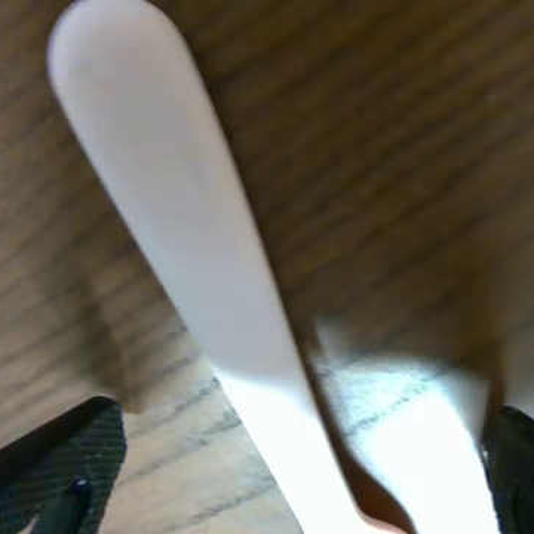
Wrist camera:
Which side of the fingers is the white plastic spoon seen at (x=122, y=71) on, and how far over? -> left: 2.9 centimetres
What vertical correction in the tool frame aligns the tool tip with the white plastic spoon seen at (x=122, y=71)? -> up: 6.7 centimetres
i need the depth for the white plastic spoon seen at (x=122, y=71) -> 7.8 centimetres
